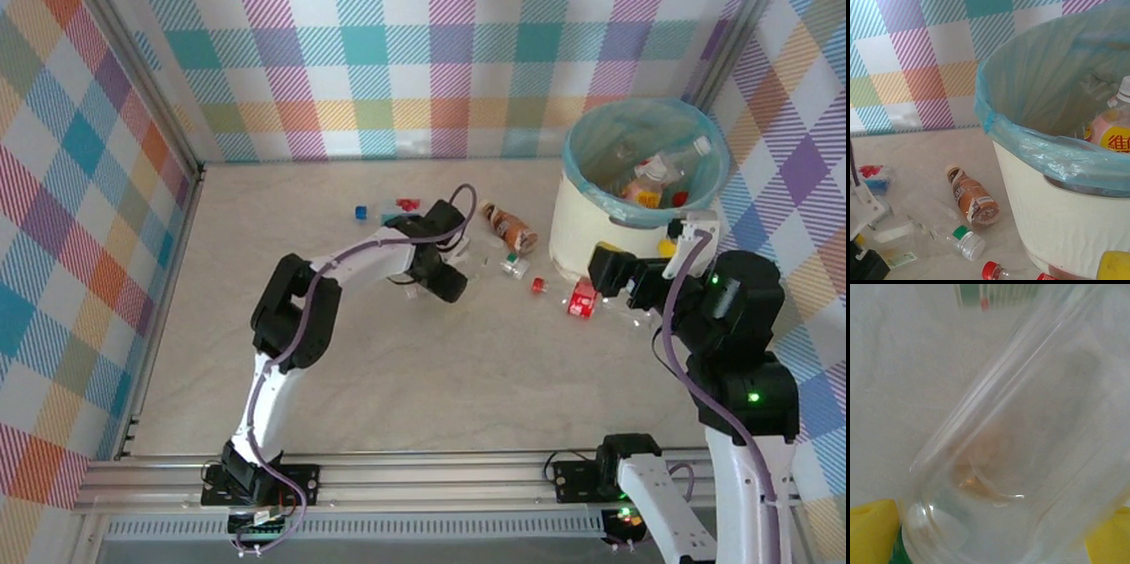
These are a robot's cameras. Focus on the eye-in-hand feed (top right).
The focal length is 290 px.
How far away from the fingertips is the bin at (1087, 202)?
19.8 centimeters.
